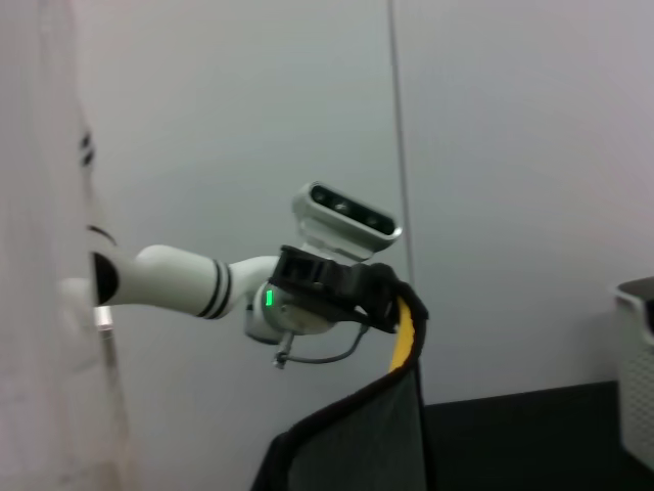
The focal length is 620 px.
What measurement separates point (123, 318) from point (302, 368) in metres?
0.24

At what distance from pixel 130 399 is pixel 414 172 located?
47.2cm

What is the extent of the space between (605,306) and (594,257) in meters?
0.07

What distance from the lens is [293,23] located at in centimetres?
73.7

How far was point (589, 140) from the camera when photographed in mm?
815

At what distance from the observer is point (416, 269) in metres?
0.81

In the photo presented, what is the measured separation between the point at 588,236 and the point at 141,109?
597mm

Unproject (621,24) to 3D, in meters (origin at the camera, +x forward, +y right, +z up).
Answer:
(0.796, 0.367, 0.285)

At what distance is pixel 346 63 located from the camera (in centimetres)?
75.2

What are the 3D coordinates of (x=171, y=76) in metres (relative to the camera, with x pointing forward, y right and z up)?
(0.740, -0.193, 0.203)

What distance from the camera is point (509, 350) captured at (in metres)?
0.84

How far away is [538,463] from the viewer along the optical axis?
68.1 centimetres

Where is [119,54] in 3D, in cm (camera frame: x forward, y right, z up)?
(73.1, -25.2, 22.6)

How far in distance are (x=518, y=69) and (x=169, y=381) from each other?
59.9cm

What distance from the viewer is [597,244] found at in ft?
2.76

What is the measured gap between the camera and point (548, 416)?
2.559 ft

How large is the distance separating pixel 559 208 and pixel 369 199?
25.5 centimetres

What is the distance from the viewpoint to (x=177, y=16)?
728 mm
